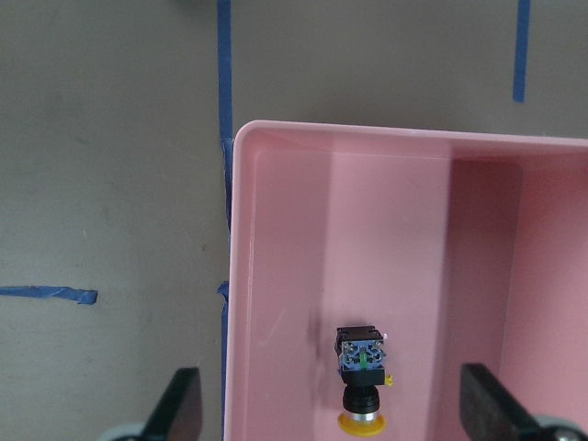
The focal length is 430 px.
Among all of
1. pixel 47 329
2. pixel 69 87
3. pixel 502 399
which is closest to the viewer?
pixel 502 399

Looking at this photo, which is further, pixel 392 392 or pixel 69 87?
pixel 392 392

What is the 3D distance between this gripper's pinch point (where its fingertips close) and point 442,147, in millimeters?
183

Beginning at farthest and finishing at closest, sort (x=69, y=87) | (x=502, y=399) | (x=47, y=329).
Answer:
(x=47, y=329) → (x=69, y=87) → (x=502, y=399)

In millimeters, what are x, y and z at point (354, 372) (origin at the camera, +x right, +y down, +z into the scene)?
(45, 114, 323)

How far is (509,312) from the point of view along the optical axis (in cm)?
35.6

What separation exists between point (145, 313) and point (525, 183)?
0.321 metres

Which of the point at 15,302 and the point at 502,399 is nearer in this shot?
the point at 502,399

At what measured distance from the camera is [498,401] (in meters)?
0.118

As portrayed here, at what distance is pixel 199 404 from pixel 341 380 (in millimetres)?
231

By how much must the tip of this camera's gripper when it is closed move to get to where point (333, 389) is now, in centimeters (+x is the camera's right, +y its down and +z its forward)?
(2.0, 8.1, 19.4)

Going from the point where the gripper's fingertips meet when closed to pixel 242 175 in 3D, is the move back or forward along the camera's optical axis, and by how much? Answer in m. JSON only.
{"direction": "forward", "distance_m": 0.076}

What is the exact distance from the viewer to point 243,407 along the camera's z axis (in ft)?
1.137

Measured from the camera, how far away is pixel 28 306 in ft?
1.089

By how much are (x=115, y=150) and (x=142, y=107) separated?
3.9 centimetres

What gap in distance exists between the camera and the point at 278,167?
1.078ft

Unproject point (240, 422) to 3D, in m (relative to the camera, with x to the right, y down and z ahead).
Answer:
(-0.044, 0.162, 0.345)

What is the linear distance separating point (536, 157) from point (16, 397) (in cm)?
44.0

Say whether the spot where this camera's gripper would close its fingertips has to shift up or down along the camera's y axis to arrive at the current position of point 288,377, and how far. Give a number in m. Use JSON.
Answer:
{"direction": "down", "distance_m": 0.069}

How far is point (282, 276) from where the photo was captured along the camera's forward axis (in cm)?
33.9

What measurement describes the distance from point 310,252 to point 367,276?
0.051 m

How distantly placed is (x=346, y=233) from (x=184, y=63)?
17.9cm

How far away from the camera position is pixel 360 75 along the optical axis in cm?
32.8

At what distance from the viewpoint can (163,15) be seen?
0.313 metres

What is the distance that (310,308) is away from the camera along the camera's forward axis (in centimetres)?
34.4

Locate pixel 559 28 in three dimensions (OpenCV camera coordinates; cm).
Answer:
(20.8, -15.2, 33.4)
